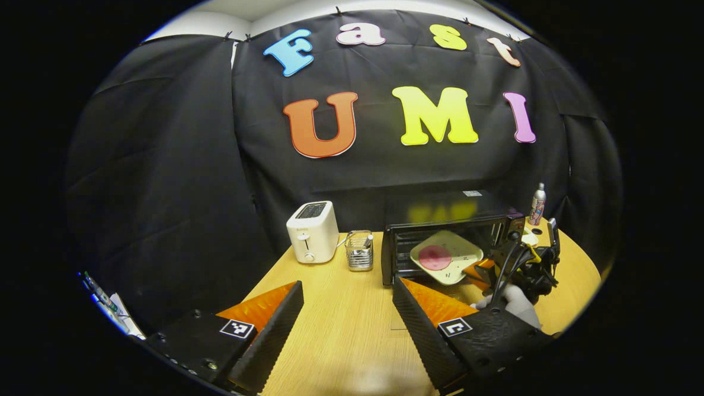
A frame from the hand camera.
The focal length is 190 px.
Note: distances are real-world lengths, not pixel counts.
Going straight from point column 474, row 193 to point column 280, row 72 covers 92.5 centimetres.
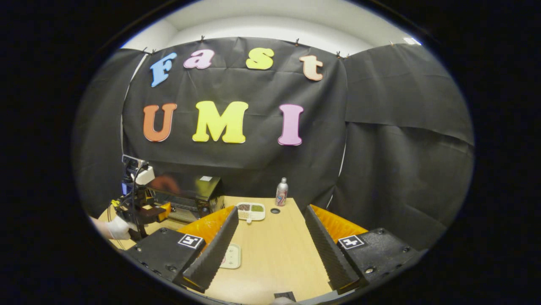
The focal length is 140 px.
Going straight from point column 290, row 82 to point column 313, row 199 covers 97.4 centimetres.
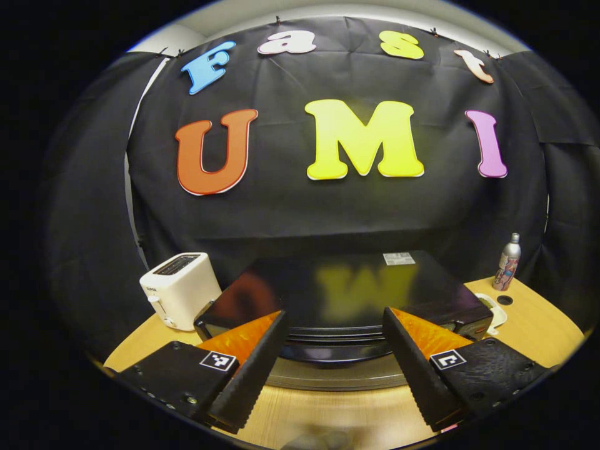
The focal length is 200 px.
Going straight from point column 454, row 131 to point column 472, row 250 covers 45.4 centimetres.
